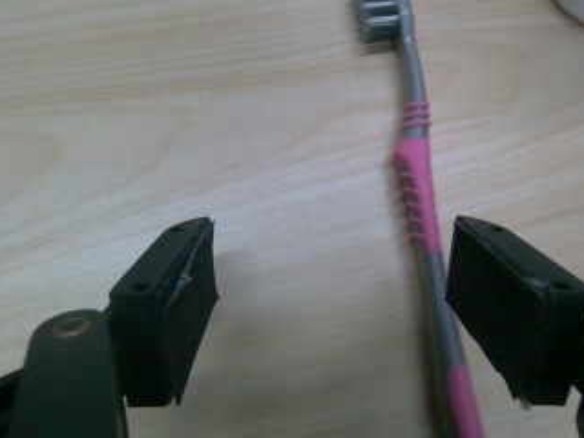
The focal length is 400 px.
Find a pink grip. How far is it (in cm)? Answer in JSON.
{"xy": [413, 150], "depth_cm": 12.4}
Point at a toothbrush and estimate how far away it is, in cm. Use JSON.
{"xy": [385, 19], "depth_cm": 13.6}
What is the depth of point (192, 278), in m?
0.081
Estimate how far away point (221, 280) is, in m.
0.123
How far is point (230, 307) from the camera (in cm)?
12.1
